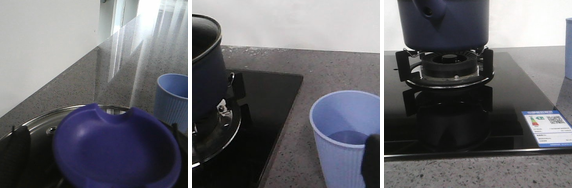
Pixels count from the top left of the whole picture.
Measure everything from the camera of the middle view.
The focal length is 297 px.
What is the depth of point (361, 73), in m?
0.519
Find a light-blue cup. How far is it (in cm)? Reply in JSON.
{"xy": [347, 149], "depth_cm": 26.1}
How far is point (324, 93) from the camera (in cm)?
49.0
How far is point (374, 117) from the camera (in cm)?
31.9
